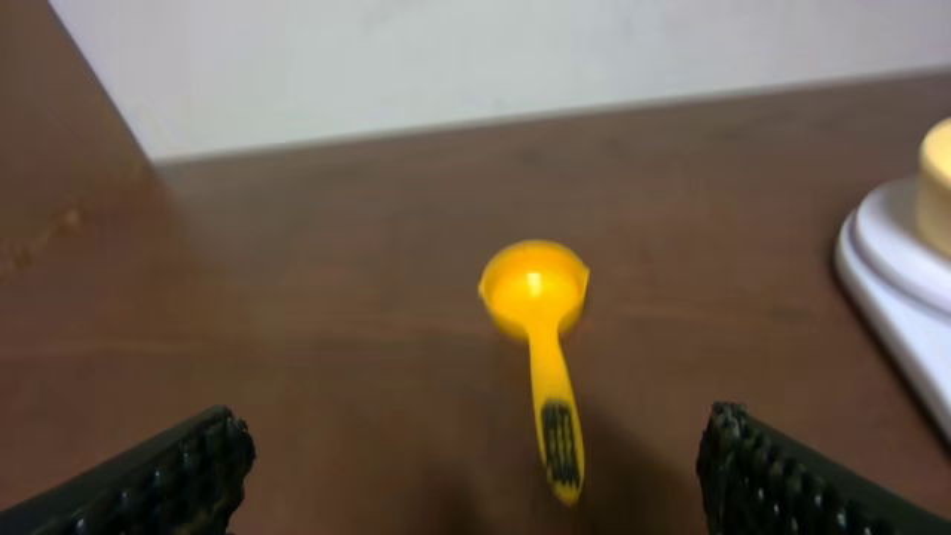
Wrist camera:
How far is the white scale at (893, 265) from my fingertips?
Estimated at 278 mm.
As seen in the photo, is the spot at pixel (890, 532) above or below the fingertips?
The spot at pixel (890, 532) appears below the fingertips in the photo.
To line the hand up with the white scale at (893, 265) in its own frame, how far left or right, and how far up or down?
Go 223 mm to the right and 39 mm down.
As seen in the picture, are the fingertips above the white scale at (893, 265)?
No.
